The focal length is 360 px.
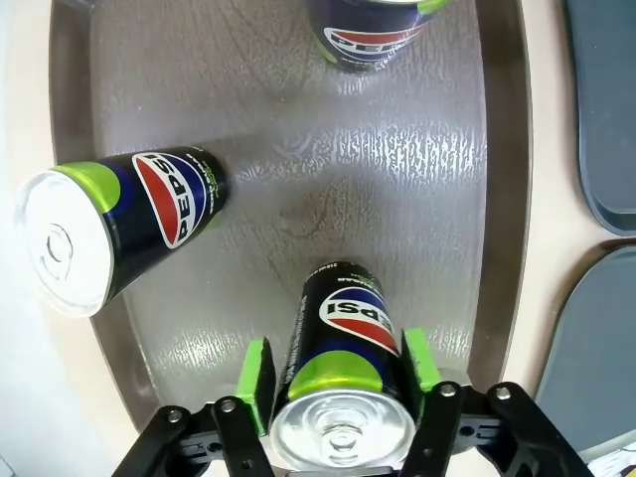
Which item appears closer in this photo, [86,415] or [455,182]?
[455,182]

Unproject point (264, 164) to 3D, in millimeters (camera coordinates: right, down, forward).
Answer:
(-31, -46, 204)

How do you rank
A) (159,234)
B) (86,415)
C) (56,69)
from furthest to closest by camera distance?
(86,415), (56,69), (159,234)

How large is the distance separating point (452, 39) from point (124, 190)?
18.6 centimetres

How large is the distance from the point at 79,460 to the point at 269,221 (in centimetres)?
43.2

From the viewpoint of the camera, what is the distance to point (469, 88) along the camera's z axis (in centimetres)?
18.3

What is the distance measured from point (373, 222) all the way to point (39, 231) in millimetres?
172

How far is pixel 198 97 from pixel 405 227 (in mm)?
146

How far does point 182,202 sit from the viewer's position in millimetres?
144

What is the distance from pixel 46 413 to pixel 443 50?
1.725 feet

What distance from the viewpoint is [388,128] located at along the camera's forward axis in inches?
7.62

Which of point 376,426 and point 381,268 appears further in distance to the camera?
point 381,268

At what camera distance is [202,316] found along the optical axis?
239mm

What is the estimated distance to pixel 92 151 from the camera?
0.667 feet

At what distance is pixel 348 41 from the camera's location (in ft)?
0.393

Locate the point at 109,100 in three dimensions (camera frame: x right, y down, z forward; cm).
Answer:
(-13.5, -9.3, 19.4)

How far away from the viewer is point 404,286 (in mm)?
223

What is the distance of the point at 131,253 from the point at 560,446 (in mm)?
143

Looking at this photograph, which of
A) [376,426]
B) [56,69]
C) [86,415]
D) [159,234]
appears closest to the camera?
[376,426]

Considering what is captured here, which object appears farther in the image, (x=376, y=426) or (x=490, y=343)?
(x=490, y=343)

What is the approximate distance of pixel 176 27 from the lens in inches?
7.04

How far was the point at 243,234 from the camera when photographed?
0.218 m

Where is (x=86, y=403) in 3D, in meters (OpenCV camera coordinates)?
(-0.237, 0.164, 0.290)
